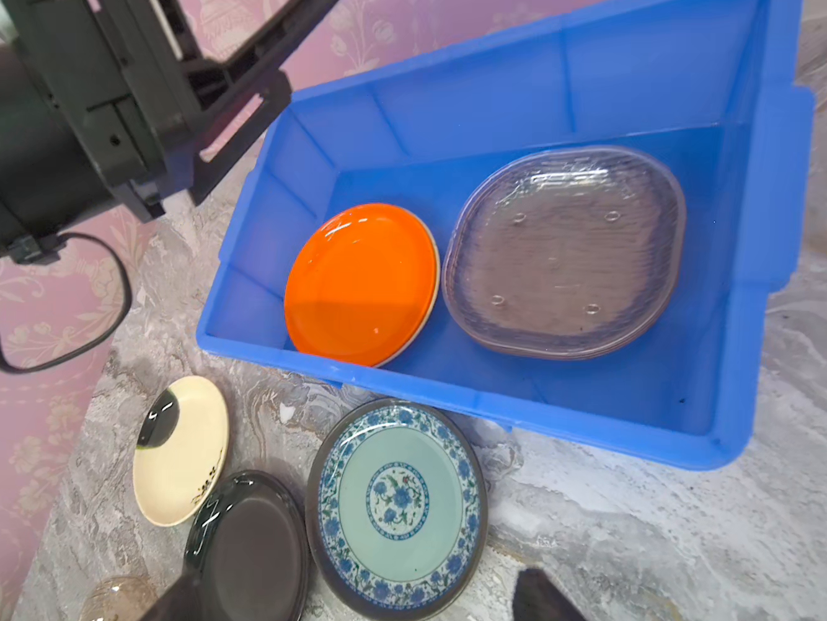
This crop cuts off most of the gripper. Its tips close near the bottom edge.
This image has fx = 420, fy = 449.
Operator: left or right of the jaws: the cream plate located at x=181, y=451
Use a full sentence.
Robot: To grasp the cream plate located at x=181, y=451, the jaws have to slide left.
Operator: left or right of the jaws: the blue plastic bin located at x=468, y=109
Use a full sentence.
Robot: To grasp the blue plastic bin located at x=468, y=109, the jaws have to slide right.
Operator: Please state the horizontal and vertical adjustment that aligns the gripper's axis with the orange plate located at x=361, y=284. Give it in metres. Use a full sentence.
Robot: The in-plane displacement from the gripper axis to the orange plate located at x=361, y=284 amounts to 0.004 m right and 0.028 m down.
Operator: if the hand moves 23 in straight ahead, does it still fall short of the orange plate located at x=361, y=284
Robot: no
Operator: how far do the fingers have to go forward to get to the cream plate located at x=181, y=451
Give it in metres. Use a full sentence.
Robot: Along where the gripper points, the separation between its tips and the cream plate located at x=181, y=451 is 0.317 m.
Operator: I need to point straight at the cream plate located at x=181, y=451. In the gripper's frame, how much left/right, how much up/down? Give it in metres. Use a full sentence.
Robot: The sideways and vertical offset from the gripper's axis to the cream plate located at x=181, y=451 is 0.199 m left and 0.212 m down.
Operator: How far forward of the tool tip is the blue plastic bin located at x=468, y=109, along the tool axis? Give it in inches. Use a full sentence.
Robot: Depth-wise, along the approach, the blue plastic bin located at x=468, y=109 lies in front of the fingers by 12.8 in.
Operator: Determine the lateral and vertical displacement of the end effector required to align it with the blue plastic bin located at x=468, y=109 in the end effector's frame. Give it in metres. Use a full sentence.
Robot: The sideways and vertical offset from the gripper's axis to the blue plastic bin located at x=468, y=109 is 0.090 m right and 0.105 m up.
